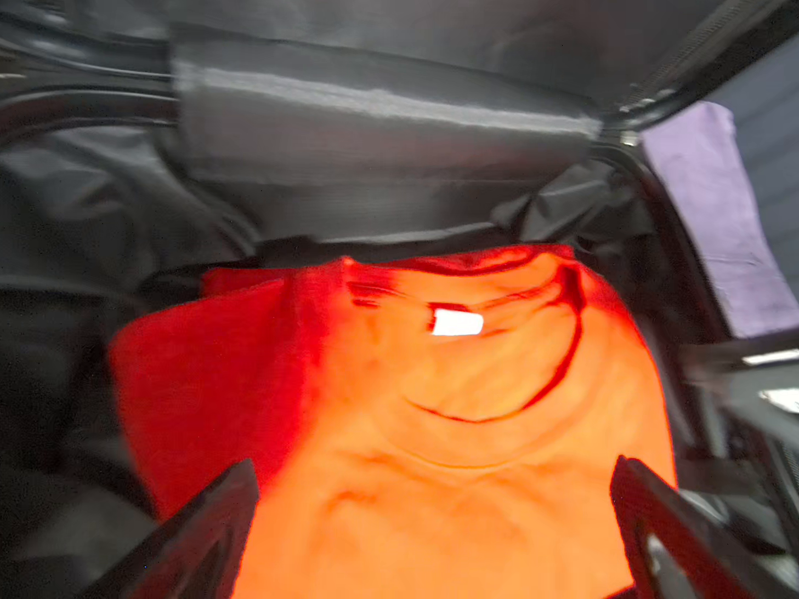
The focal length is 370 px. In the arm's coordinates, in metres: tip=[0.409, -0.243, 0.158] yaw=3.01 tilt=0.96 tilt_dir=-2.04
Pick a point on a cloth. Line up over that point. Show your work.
Cloth: pixel (434, 451)
Where the gripper would land: (350, 469)
Gap right in the image ≈ 0.044 m
Gap up in the image ≈ 0.006 m
Image right, in the arm's axes = (cos(yaw), sin(yaw)) = (cos(3.01), sin(3.01)) = (-0.991, 0.131)
Image up, in the arm's axes = (-sin(yaw), cos(yaw)) = (-0.131, -0.991)
Move = gap right * image right + gap up * image up = 0.044 * (-0.991, 0.131) + 0.006 * (-0.131, -0.991) = (-0.044, 0.000) m
Target = tip + move = (0.409, -0.243) + (-0.044, 0.000) = (0.365, -0.243) m
Length of the move = sqrt((-0.044)^2 + 0.000^2) = 0.044 m
Lined up before moving (within 0.02 m)? 0.044 >= 0.02, so no
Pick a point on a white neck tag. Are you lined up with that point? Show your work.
White neck tag: pixel (452, 323)
Where the gripper would land: (350, 469)
Gap right in the image ≈ 0.055 m
Gap up in the image ≈ 0.068 m
Image right, in the arm's axes = (cos(yaw), sin(yaw)) = (cos(3.01), sin(3.01)) = (-0.991, 0.131)
Image up, in the arm's axes = (-sin(yaw), cos(yaw)) = (-0.131, -0.991)
Move = gap right * image right + gap up * image up = 0.055 * (-0.991, 0.131) + 0.068 * (-0.131, -0.991) = (-0.063, -0.060) m
Target = tip + move = (0.409, -0.243) + (-0.063, -0.060) = (0.346, -0.303) m
Length of the move = sqrt((-0.063)^2 + (-0.060)^2) = 0.087 m
Lined up (within 0.02 m)? 0.087 >= 0.02, so no
